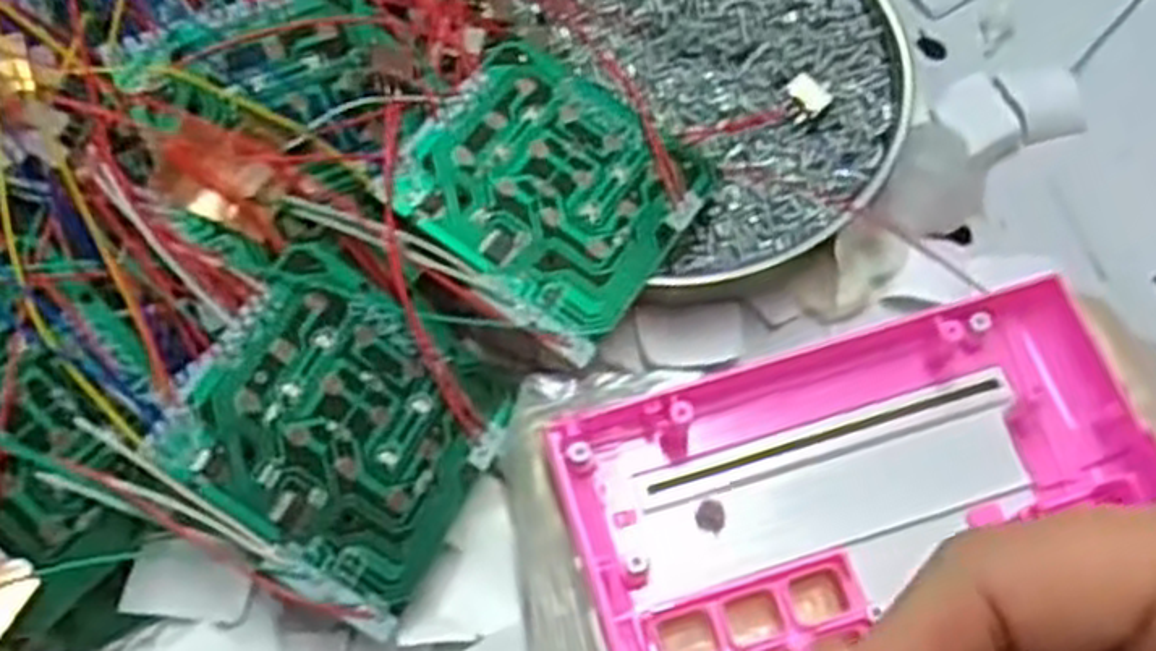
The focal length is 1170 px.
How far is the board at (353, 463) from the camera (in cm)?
28.5
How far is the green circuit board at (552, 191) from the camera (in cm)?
31.1
